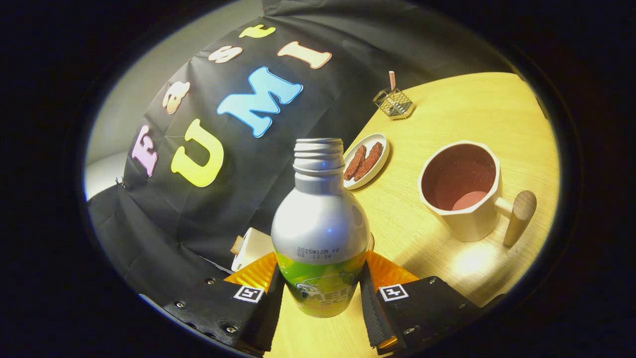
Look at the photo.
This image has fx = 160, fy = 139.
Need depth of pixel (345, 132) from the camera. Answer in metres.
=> 0.706 m or so.
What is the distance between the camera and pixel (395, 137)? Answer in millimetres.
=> 449 mm or so.
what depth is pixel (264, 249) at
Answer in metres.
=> I'd estimate 0.456 m.
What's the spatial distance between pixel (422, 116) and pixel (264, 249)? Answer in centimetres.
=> Roughly 68.3 cm.
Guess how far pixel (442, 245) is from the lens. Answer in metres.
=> I'd estimate 0.169 m.
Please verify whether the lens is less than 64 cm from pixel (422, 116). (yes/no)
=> yes
